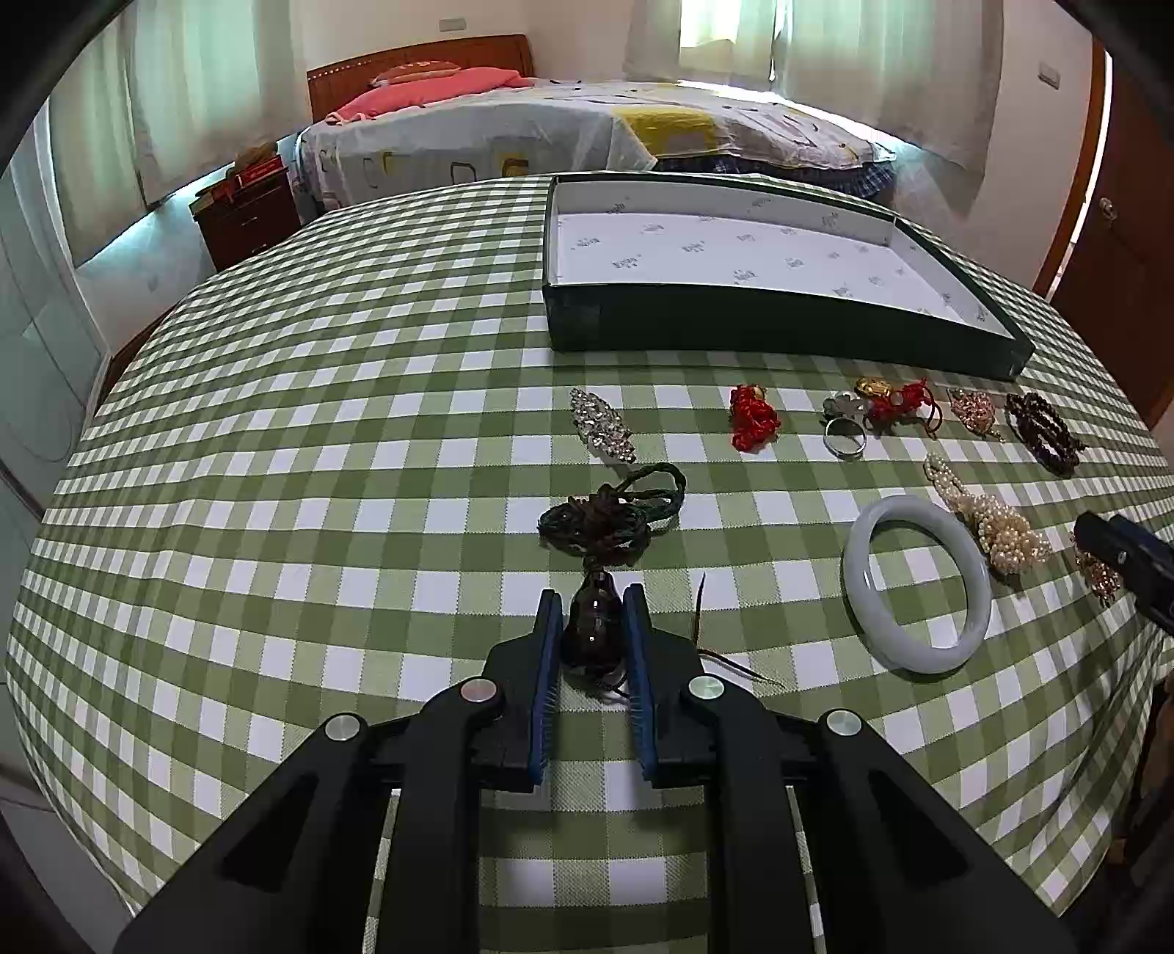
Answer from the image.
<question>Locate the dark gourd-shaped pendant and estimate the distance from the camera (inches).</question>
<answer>(593, 632), 4.4 inches</answer>
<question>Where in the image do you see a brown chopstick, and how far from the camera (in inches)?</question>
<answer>I don't see a brown chopstick.</answer>
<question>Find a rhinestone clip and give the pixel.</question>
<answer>(602, 424)</answer>
